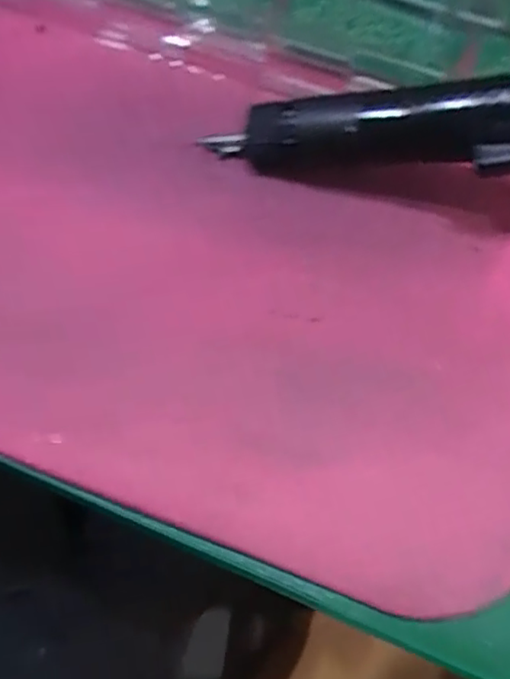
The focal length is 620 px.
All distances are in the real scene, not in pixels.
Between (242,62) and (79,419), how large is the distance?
23.0cm

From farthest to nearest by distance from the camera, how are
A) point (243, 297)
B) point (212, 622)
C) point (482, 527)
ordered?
point (212, 622)
point (243, 297)
point (482, 527)

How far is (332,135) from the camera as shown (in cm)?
33.1

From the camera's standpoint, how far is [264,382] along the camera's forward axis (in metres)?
0.304

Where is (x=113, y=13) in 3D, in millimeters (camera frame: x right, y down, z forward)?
(-81, -187, 394)

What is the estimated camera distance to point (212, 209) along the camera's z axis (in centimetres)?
35.5

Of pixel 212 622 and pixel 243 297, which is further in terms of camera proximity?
pixel 212 622

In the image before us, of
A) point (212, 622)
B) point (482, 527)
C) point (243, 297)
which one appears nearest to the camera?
point (482, 527)

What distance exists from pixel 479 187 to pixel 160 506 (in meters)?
0.247

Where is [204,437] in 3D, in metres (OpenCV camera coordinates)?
(-0.024, 0.048, 0.291)

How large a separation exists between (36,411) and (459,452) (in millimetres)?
200

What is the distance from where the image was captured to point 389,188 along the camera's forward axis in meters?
0.361

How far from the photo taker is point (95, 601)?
431 millimetres

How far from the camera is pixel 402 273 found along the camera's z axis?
1.066ft

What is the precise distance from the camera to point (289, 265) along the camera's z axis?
0.335 m

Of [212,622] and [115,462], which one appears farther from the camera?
[212,622]

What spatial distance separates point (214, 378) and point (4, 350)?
104 millimetres

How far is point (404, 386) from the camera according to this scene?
0.973 ft

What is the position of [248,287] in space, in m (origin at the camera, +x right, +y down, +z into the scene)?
(-0.003, -0.025, 0.330)

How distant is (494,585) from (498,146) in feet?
0.663

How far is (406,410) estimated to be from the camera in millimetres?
290

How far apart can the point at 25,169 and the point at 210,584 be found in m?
0.308

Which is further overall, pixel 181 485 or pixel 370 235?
pixel 370 235
